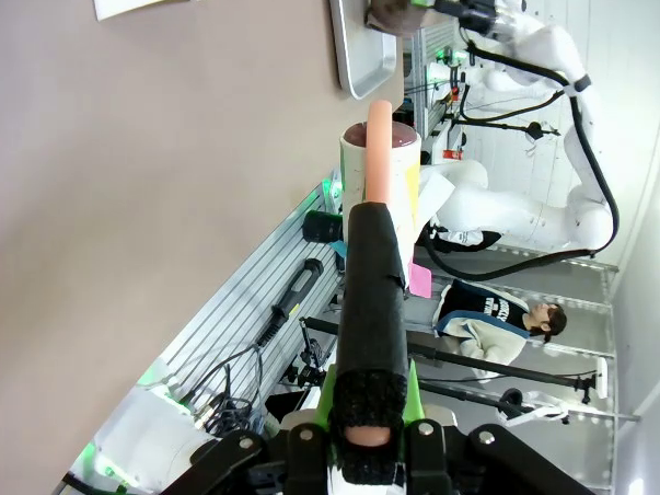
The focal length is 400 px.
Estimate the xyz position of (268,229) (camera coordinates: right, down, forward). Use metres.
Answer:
(-0.089, -0.026, 0.572)

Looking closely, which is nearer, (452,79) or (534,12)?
(452,79)

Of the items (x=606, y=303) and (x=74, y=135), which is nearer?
(x=74, y=135)

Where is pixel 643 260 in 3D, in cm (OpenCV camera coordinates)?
(292.2, 9.7, 289.0)

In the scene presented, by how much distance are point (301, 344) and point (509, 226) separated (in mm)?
619

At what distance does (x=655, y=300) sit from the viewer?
247.8 cm

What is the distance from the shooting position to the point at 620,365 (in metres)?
2.868

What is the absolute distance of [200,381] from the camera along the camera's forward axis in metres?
0.675

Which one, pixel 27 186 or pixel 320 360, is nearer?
pixel 27 186

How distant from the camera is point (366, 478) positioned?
0.103 metres

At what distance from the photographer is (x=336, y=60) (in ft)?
2.135

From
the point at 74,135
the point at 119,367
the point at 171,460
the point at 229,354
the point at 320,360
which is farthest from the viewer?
the point at 320,360

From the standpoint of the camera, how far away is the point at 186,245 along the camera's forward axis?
0.423 m

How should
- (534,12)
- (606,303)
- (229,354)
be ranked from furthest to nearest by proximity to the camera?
(606,303) > (534,12) > (229,354)

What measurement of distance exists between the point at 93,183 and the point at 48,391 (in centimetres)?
19.0

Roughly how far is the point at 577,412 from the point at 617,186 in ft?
7.132

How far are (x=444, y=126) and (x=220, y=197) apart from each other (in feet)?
6.922

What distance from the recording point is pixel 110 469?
1.501ft

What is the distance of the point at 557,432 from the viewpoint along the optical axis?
2446 mm

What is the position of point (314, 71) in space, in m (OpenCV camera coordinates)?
(-0.025, -0.282, 0.595)

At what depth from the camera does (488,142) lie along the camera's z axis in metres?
3.571

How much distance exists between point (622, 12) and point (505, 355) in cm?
298.6

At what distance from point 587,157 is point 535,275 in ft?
11.635
